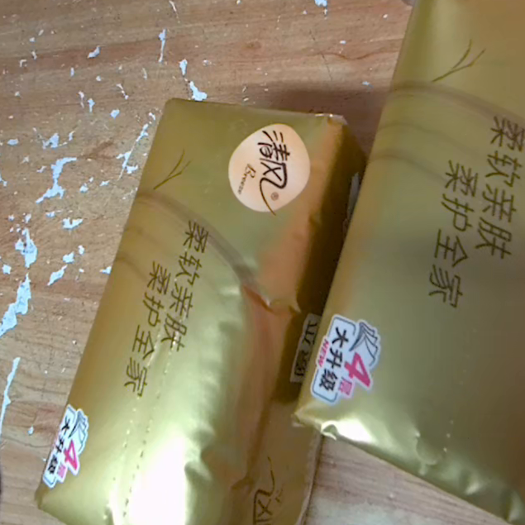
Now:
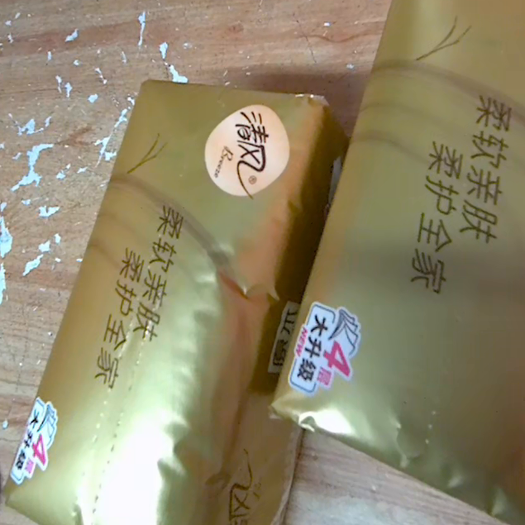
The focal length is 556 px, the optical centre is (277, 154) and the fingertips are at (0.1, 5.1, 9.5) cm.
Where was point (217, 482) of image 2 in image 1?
[242, 487]
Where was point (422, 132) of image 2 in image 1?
[438, 151]
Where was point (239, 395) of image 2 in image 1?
[262, 404]
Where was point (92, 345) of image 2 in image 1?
[121, 354]
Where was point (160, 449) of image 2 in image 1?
[187, 455]
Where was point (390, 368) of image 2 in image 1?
[409, 378]
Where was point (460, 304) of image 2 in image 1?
[477, 317]
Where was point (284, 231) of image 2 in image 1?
[305, 245]
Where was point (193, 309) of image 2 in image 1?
[219, 321]
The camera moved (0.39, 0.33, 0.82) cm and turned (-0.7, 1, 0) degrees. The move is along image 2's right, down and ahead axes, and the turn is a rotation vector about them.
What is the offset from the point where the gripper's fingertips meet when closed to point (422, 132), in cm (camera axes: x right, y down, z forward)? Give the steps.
Match in image 1: (438, 151)
Lens distortion: small, but non-square pixels can throw off triangulation
Depth by eye ≈ 17.6 cm
Right of the camera = (x - centre x) × depth / focal length = (422 - 277) × 17.6 / 556 = 4.6 cm
Down from the camera = (y - centre y) × depth / focal length = (132 - 154) × 17.6 / 556 = -0.7 cm
From the fingertips = (right, down, depth) - fingertips = (4.6, -0.7, 17.6) - (0.1, 5.1, 9.5) = (4.5, -5.8, 8.1) cm
If I closed now, would that point be between the fingertips? no
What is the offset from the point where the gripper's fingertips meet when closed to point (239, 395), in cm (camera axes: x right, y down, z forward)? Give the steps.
Match in image 1: (262, 404)
Lens distortion: small
Corrected for the turn = (262, 404) rotated by (0.7, -1, 0) degrees = (252, 396)
Parallax in x = 252 - 239 = 13 px
Pixels from centre = 252 - 277 = -25 px
Depth = (focal length × move right - pixels from centre × move ahead) / parallax = (556 × 0.39 - (-25) × 0.82) / 13 = (216.84 - (-20.5)) / 13 = 237.34 / 13 = 18.3 cm
Right of the camera ≈ -1.3 cm
Down from the camera ≈ 7.4 cm
From the fingertips = (right, down, depth) - fingertips = (-1.3, 7.4, 18.3) - (0.1, 5.1, 9.5) = (-1.4, 2.3, 8.8) cm
If I closed now, would that point be between the fingertips? no
